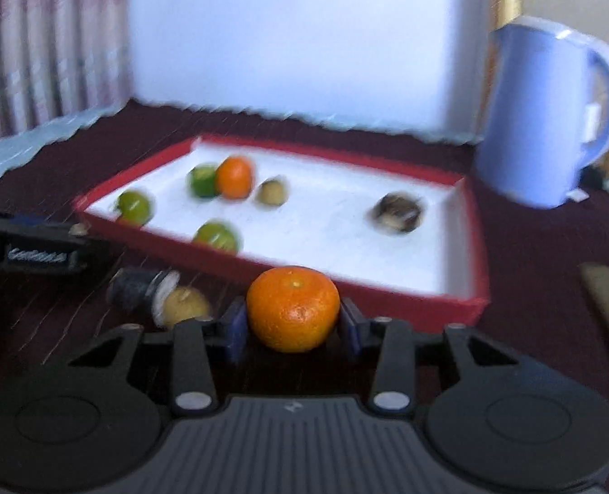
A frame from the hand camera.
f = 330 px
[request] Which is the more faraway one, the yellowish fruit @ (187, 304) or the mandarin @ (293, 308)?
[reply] The yellowish fruit
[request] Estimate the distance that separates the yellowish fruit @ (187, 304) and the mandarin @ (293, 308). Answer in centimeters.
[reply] 8.2 cm
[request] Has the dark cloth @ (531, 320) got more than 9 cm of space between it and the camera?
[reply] Yes
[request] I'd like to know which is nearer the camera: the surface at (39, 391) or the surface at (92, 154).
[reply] The surface at (39, 391)
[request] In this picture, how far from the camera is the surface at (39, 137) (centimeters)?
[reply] 56.2 cm
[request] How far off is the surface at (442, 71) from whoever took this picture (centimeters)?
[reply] 72.8 cm
